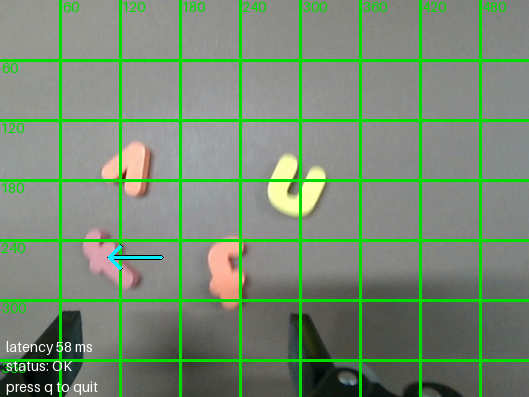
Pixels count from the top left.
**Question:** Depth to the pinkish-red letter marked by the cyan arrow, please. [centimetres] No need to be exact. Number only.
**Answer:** 20

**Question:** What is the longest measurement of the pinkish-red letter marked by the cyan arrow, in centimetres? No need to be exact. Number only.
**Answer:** 3

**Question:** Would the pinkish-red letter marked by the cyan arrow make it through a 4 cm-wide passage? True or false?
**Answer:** true

